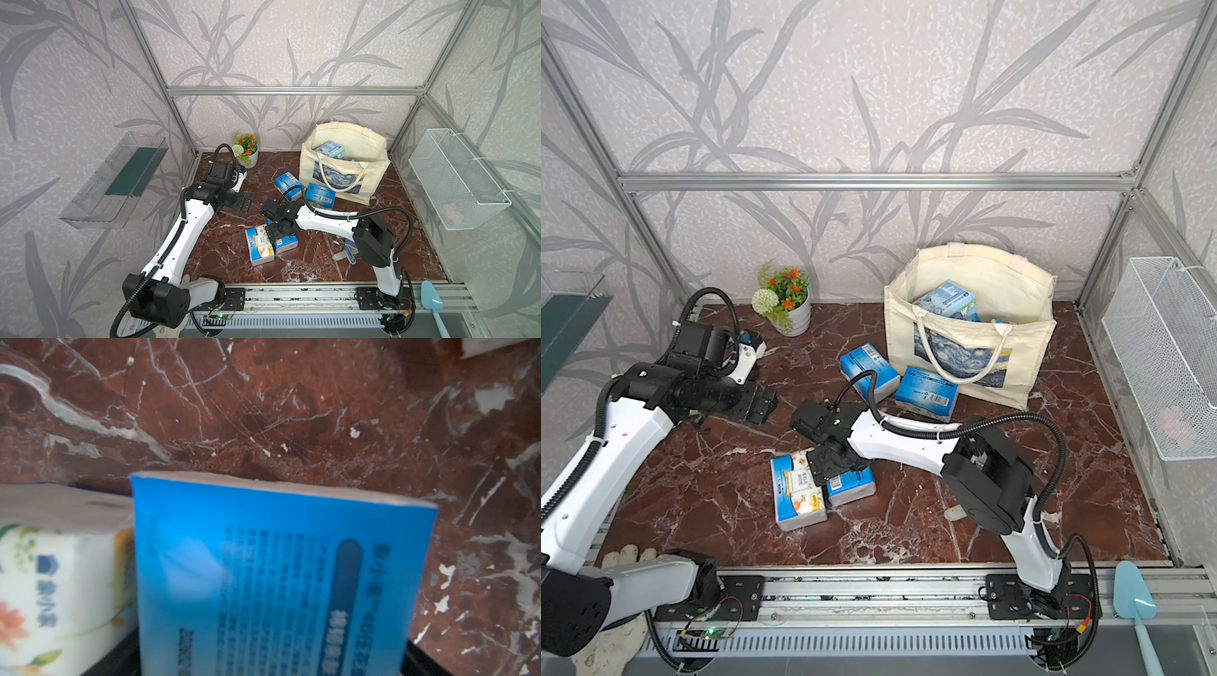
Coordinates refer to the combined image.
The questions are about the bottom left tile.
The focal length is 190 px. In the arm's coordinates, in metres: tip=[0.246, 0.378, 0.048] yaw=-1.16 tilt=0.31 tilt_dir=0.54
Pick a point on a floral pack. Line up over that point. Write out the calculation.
Floral pack: at (58, 586)
Spot straight below the gripper: (267, 577)
Offset right in the image: about -0.062 m
Offset up in the image: about 0.033 m (measured in the arm's xy plane; from this camera angle, the point appears below the landing spot)
Image right, in the arm's axes = (cos(yaw), sin(yaw)) = (cos(-1.16), sin(-1.16)) = (0.399, -0.917)
Image up, in the arm's axes = (-sin(yaw), cos(yaw)) = (0.917, 0.399)
Move = offset right * image right + offset up * image up = -0.062 * (0.399, -0.917) + 0.033 * (0.917, 0.399) = (0.006, 0.070) m
Goal = tip + move = (0.246, 0.378) + (0.006, 0.070) = (0.252, 0.448) m
Distance to move = sqrt(0.006^2 + 0.070^2) = 0.070 m
Lined up before moving (within 0.02 m)? 0.070 >= 0.02, so no
